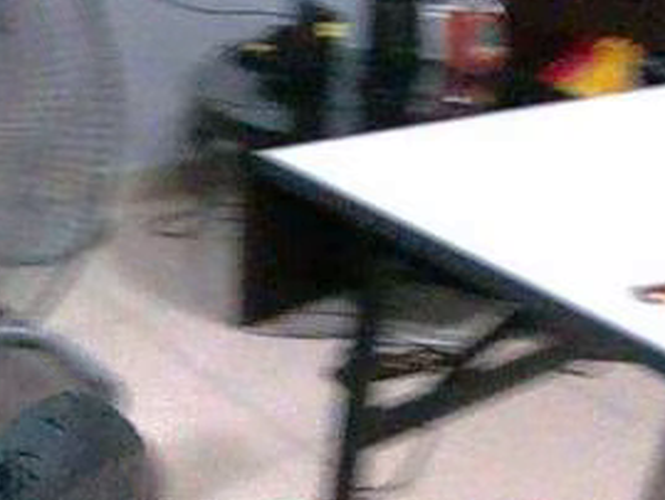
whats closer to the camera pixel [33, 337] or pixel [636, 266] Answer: Pixel [636, 266] is closer to the camera.
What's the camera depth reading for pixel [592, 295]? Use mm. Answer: Its depth is about 506 mm.
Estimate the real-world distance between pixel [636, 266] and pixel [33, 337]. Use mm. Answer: approx 679 mm
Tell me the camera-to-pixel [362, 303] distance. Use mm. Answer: That's 745 mm.
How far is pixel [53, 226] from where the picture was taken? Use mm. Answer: It's roughly 847 mm from the lens.
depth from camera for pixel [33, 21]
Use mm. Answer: Its depth is about 779 mm.
